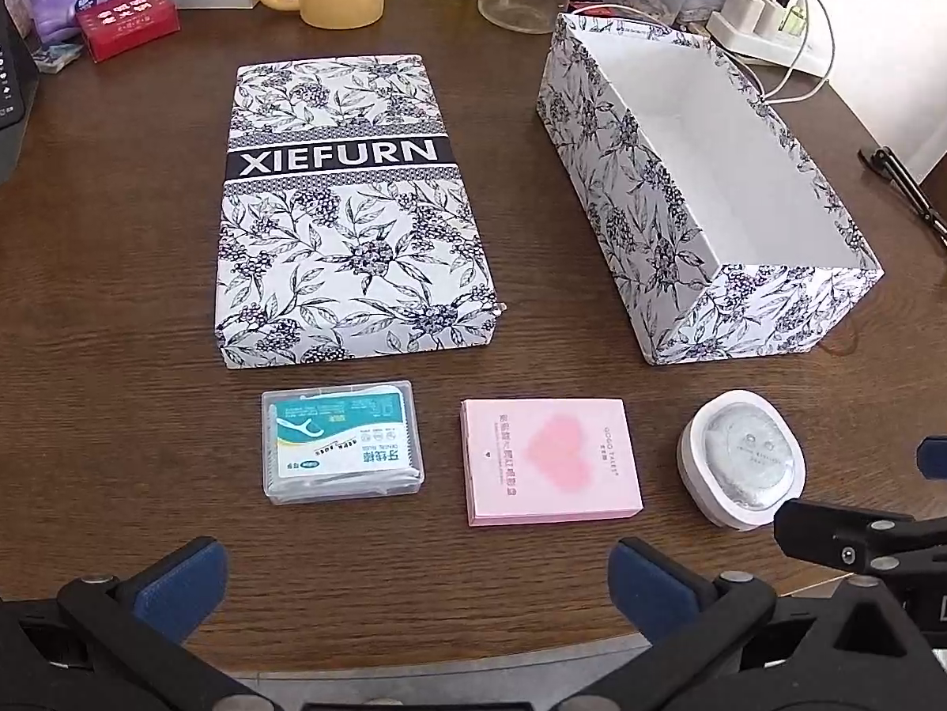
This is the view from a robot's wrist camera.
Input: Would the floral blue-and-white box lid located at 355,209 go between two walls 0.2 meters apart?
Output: Yep
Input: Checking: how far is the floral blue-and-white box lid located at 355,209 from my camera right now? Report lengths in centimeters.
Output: Maybe 34.3 centimeters.
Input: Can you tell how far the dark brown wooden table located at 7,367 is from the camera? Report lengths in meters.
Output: The depth is 0.319 meters.
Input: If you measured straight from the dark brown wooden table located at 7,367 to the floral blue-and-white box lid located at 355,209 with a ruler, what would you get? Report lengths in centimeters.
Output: approx 25.0 centimeters
